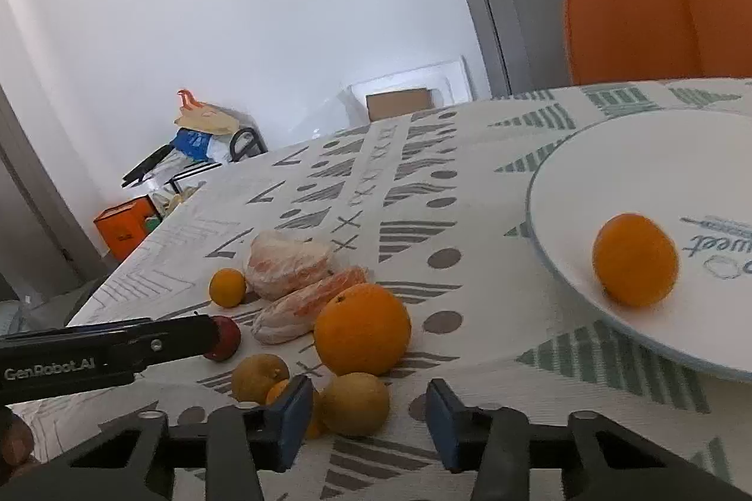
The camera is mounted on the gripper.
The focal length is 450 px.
After a horizontal mirror of the image, is the small red fruit located at x=230, y=337 found to the right or left of the whole orange located at x=362, y=328?
Right
If the small red fruit located at x=230, y=337 were turned to face away from the whole orange located at x=362, y=328, which way would it face in the image, left or right?
Left
Would the white plate located at x=736, y=186 mostly fit inside a crop of the image's right half?
Yes
